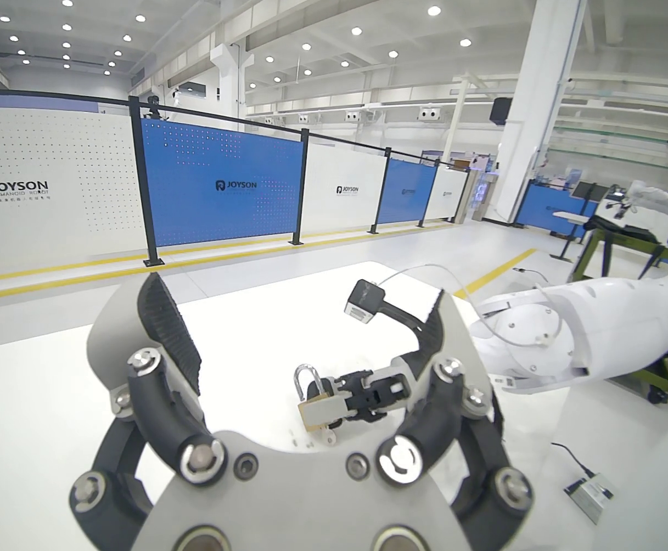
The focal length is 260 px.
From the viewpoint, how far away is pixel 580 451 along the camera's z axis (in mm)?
1106

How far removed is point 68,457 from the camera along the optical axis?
22.7cm

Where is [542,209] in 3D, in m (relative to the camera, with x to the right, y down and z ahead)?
(4.682, -1.471, 6.085)

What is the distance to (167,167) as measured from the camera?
1.801 m

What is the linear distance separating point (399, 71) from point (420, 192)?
14.423ft

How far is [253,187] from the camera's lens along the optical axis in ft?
7.675

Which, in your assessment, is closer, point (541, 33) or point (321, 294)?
point (321, 294)

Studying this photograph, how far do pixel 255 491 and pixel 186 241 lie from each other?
2415 millimetres

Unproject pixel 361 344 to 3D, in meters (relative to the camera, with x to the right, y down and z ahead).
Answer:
(0.054, 0.134, 0.513)

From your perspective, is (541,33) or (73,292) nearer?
(73,292)

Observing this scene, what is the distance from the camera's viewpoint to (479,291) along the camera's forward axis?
2.746 metres

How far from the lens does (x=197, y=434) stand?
0.068m

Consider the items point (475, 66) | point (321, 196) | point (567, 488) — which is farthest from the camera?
point (475, 66)

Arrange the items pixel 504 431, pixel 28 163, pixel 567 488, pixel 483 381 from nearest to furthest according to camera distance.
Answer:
1. pixel 483 381
2. pixel 504 431
3. pixel 567 488
4. pixel 28 163

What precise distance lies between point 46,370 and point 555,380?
25.53 inches

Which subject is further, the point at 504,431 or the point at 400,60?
the point at 400,60

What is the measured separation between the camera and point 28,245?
59.27 inches

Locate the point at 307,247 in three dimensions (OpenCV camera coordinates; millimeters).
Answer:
(-303, -309, 2937)

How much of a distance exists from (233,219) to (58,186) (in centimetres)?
121.9

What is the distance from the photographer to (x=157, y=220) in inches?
75.46

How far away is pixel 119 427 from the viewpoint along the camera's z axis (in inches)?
3.10

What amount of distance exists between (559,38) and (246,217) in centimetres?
565.0

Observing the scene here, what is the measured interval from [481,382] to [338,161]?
315.3 centimetres
